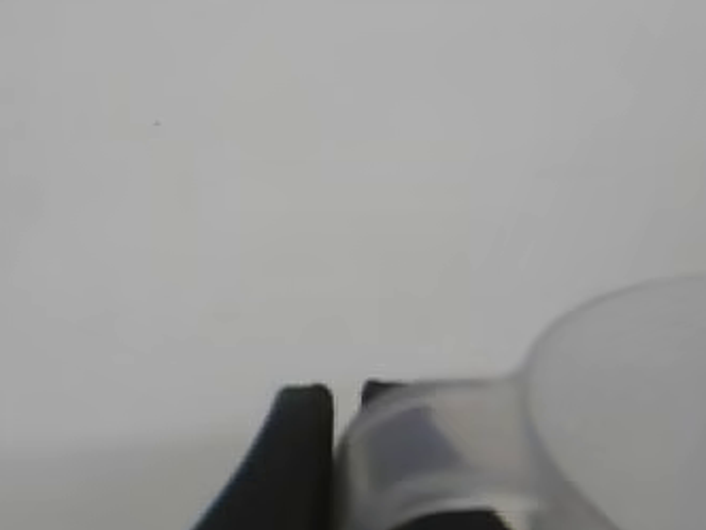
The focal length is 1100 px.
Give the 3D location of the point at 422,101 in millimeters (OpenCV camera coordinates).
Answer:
(19, -45, 298)

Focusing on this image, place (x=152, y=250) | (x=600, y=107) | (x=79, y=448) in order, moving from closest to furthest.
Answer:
(x=79, y=448) < (x=152, y=250) < (x=600, y=107)

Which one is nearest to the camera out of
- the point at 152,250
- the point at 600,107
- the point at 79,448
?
the point at 79,448

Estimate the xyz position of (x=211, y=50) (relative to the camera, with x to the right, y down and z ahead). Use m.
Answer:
(-0.041, -0.062, 0.316)

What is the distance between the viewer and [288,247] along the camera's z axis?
25.4cm

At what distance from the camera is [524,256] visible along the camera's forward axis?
0.825ft

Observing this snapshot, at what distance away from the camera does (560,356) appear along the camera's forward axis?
0.226 meters

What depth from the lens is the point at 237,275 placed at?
247mm

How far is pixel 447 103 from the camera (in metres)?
0.297

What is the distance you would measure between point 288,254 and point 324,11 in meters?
0.110

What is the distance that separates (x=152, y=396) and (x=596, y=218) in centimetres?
11.2

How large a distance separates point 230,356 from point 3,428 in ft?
0.152

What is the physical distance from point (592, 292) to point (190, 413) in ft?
0.298

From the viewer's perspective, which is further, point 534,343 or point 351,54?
point 351,54

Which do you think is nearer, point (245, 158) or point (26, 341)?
point (26, 341)

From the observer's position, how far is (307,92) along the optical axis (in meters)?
0.301

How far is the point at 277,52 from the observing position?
316 mm

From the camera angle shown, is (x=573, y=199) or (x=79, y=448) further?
(x=573, y=199)

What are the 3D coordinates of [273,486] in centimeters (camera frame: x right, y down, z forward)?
(-0.7, 1.9, 9.7)

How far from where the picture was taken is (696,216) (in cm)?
26.1

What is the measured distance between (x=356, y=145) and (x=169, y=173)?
0.158 ft

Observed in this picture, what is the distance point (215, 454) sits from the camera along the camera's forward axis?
0.211m
